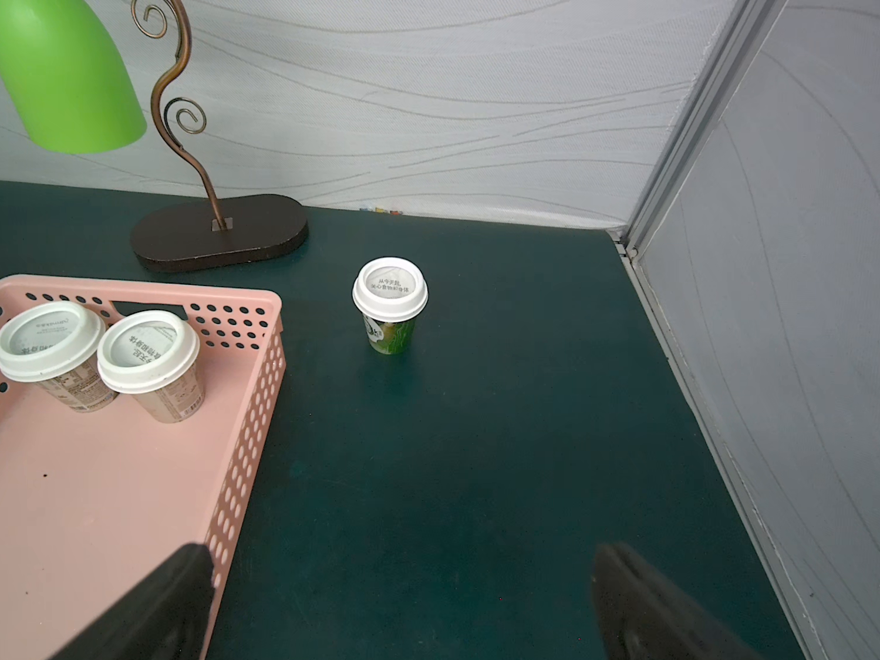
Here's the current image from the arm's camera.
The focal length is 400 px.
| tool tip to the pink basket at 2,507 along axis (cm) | 15.8 |
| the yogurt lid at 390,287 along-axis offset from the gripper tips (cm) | 30.5 |
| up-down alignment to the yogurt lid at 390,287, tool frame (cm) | down 3.8 |
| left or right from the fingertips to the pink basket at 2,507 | left |
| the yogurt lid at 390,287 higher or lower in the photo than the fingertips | higher |
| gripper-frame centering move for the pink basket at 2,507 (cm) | left 31.0 / down 15.7 |
